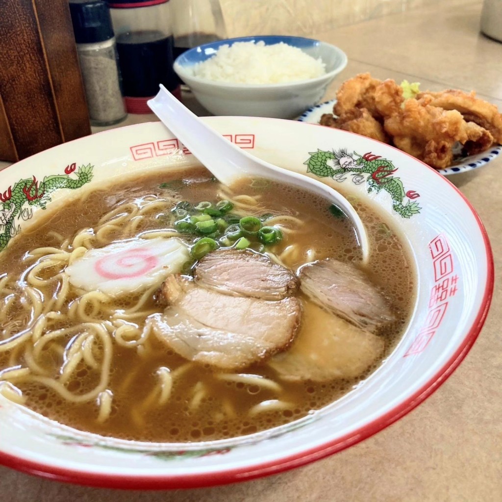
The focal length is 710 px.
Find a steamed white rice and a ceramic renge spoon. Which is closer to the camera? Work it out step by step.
Steamed white rice: pixel (259, 64), depth ~ 51.2 cm
Ceramic renge spoon: pixel (239, 158), depth ~ 43.9 cm
Depths: 43.9 < 51.2
Closer to the camera: ceramic renge spoon
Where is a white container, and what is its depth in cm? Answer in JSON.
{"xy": [262, 94], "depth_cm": 47.7}
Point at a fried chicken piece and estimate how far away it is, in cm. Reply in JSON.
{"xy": [432, 132], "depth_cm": 43.5}
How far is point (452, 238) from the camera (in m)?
0.34
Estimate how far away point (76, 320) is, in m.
0.35
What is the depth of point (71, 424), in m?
0.31
